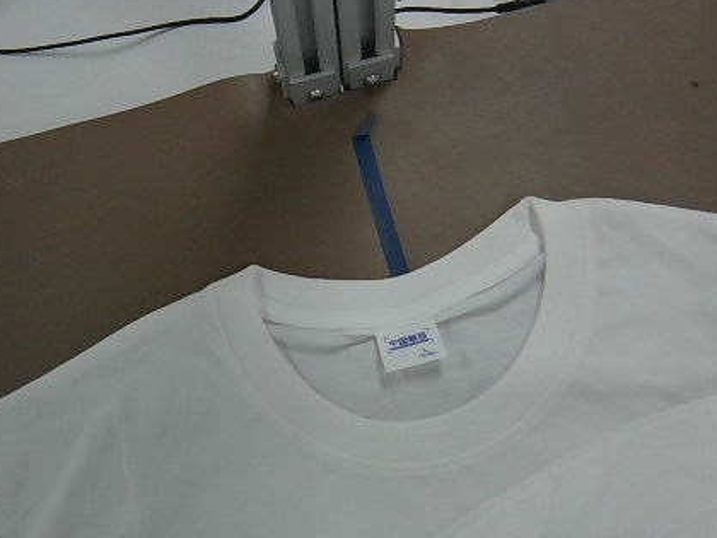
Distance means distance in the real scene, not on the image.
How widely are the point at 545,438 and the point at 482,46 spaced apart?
228 millimetres

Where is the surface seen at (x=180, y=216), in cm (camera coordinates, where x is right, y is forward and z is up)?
(-9.9, 43.2, 2.9)

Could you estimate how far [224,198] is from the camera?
436 millimetres

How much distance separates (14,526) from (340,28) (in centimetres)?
29.6

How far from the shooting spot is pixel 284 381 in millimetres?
392

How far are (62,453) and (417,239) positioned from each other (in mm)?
211

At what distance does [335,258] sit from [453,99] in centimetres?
11.8

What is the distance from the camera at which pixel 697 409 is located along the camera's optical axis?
1.247 ft

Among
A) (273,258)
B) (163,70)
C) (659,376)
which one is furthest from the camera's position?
(163,70)

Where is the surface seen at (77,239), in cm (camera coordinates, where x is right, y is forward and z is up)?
(-15.7, 42.9, 1.6)

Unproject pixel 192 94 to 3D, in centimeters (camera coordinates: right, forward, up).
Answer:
(-9.9, 46.3, 10.4)

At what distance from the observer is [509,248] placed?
416mm

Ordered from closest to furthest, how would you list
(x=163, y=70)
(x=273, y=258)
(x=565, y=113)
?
1. (x=273, y=258)
2. (x=565, y=113)
3. (x=163, y=70)

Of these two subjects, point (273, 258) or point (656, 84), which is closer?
point (273, 258)

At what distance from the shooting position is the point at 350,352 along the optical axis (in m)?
0.40

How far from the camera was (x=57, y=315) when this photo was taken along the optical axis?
412 mm

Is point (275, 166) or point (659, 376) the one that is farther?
point (275, 166)

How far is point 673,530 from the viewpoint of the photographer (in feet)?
1.18

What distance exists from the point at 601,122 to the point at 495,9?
0.18m

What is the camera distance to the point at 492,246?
1.367 feet

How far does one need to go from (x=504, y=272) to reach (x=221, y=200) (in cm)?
15.8

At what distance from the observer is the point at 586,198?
1.396 feet
